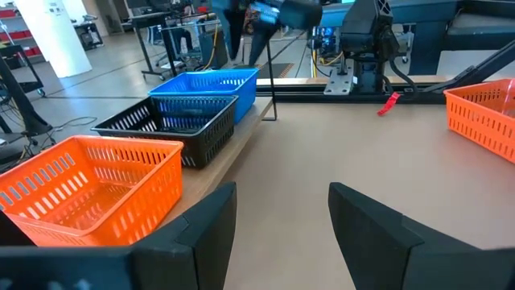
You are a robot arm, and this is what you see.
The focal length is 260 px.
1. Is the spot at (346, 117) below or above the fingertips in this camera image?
Above
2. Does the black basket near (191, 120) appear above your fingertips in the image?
Yes
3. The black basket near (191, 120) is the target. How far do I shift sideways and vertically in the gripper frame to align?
Left by 0.116 m, down by 0.042 m
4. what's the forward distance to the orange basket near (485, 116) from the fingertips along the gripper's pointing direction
0.220 m
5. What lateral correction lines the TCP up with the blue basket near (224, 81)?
Left by 0.075 m
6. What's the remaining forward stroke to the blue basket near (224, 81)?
0.380 m
